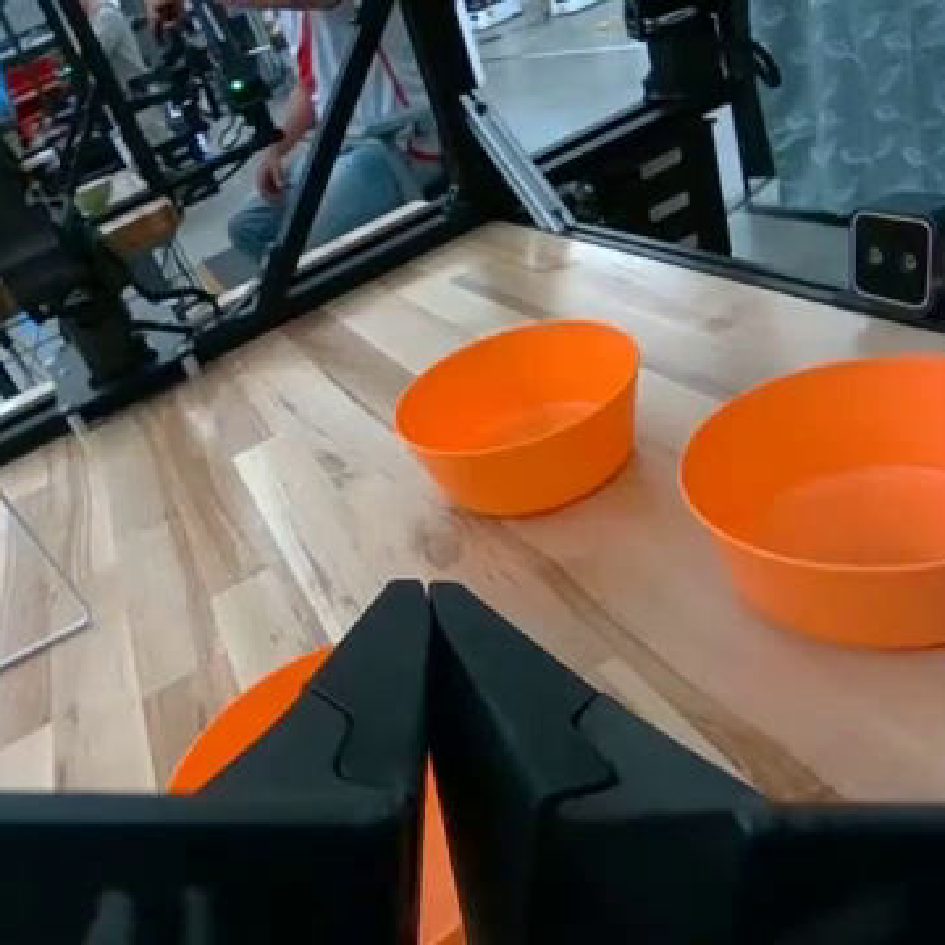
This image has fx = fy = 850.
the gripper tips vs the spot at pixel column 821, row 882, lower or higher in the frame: higher
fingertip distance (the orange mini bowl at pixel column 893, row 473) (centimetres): 29.3
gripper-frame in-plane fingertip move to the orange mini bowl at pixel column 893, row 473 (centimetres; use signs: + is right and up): (19.5, -5.4)
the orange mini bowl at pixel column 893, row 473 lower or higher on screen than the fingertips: higher
